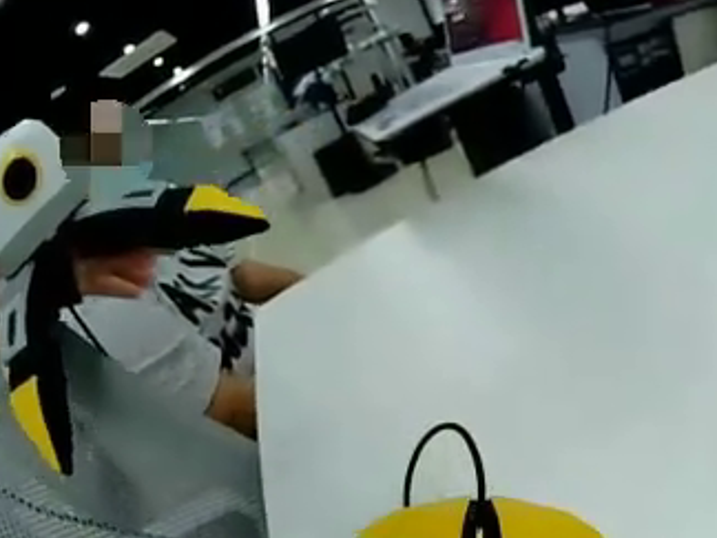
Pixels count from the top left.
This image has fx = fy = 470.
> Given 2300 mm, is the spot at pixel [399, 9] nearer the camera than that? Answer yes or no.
no
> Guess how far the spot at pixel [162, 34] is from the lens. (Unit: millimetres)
3675 mm
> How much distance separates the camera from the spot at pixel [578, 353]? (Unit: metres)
0.241 m
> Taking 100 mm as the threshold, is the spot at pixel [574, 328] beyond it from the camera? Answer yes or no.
yes
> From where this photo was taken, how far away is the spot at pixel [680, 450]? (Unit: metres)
0.157 m
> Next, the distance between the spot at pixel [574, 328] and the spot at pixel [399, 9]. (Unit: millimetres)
5015 mm
